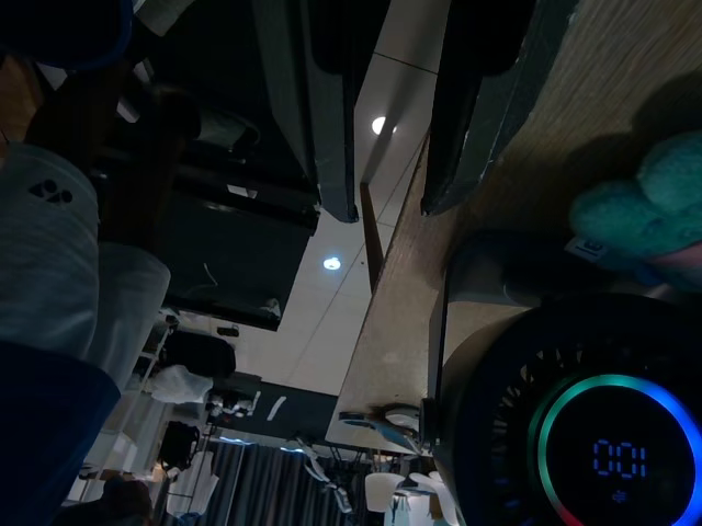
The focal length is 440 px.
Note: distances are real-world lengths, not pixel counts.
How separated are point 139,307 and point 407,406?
1.683 feet

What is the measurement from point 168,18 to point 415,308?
0.907 metres

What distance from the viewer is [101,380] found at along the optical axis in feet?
2.173

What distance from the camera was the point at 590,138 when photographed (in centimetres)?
16.8

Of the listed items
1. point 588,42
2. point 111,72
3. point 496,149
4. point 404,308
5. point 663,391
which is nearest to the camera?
point 496,149

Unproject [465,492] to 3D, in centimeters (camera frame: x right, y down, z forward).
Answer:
(5.0, 10.0, 19.2)

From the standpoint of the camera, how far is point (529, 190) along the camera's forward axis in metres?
0.200

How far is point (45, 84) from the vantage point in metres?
1.009

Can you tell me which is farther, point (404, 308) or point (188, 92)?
point (188, 92)

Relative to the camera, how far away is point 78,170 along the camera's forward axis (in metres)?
0.685

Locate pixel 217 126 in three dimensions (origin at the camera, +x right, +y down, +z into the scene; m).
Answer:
(-0.340, -0.357, 1.127)

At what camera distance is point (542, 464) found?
18.4 centimetres

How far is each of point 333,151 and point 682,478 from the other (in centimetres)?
19.5

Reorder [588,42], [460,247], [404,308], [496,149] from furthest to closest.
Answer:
[404,308], [460,247], [588,42], [496,149]

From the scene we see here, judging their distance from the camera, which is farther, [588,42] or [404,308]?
[404,308]

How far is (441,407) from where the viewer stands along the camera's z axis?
0.234 metres

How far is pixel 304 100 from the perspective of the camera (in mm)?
73

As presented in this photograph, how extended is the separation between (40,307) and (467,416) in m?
0.597

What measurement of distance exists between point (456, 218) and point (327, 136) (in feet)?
0.533

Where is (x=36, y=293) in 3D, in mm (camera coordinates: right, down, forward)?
(-412, 36, 576)

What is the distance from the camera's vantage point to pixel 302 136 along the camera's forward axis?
0.258 feet

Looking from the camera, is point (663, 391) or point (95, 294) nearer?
point (663, 391)

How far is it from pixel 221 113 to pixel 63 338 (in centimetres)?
72.7
